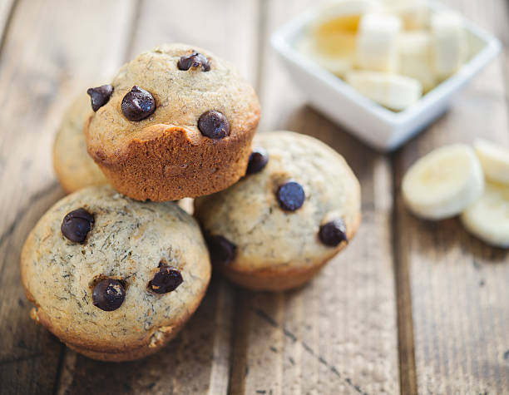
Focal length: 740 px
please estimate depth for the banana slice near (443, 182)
33.3 centimeters

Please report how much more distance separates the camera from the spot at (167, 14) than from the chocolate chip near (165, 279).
16.2 centimeters

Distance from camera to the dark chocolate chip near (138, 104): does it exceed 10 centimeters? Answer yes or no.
yes

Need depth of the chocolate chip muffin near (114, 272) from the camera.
25.3 centimeters

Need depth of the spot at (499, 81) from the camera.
39.7 centimeters

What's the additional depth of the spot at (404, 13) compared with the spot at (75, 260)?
12.0 centimeters

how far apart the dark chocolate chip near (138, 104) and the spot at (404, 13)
18.5 centimeters

